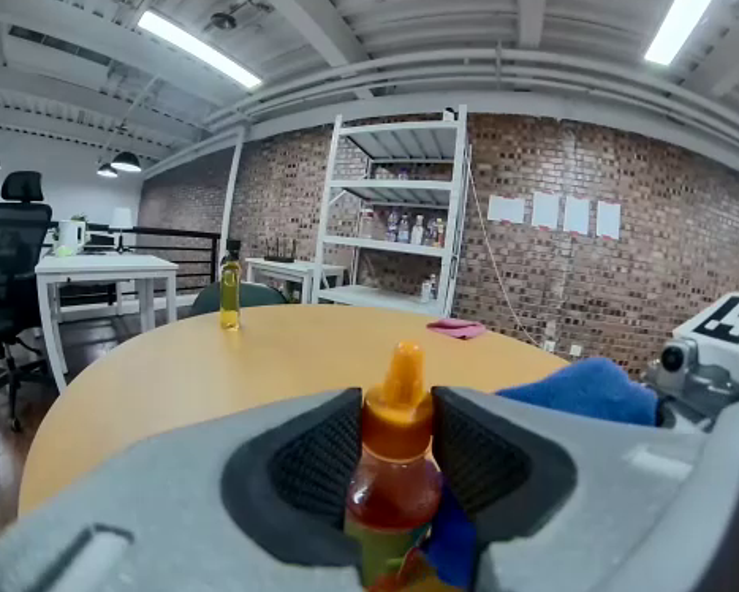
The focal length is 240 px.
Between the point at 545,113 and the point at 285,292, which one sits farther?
the point at 285,292

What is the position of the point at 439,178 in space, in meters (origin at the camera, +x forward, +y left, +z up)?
(1.942, -0.618, 1.072)

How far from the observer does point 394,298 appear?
1.839m

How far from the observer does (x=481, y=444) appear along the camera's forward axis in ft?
0.237

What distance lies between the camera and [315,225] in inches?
99.78

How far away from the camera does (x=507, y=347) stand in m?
0.593

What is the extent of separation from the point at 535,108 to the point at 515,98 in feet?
0.688

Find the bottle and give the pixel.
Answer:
(397, 434)

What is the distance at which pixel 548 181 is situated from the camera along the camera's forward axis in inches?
59.09

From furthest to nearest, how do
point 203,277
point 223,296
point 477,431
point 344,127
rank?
point 203,277
point 344,127
point 223,296
point 477,431

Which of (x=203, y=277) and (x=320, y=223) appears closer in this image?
(x=320, y=223)

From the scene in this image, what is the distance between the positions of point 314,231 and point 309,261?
13.20 inches

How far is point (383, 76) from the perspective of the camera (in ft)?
5.395

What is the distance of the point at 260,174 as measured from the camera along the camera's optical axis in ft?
9.427

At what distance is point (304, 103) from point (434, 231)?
2.509 meters

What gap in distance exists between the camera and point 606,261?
53.87 inches

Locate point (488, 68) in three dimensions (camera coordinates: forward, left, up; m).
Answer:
(1.260, -0.897, 1.801)

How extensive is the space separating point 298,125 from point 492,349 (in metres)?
3.204
